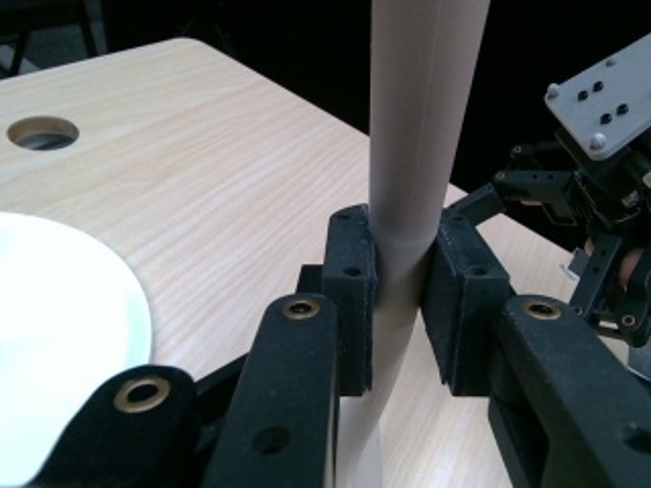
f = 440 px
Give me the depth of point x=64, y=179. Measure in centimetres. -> 35.8 centimetres
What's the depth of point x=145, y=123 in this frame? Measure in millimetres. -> 432 millimetres
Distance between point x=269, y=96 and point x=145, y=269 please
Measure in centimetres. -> 28.7 centimetres
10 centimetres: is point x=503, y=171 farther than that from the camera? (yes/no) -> yes
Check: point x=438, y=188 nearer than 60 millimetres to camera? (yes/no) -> no
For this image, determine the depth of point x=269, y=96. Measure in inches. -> 20.6 inches
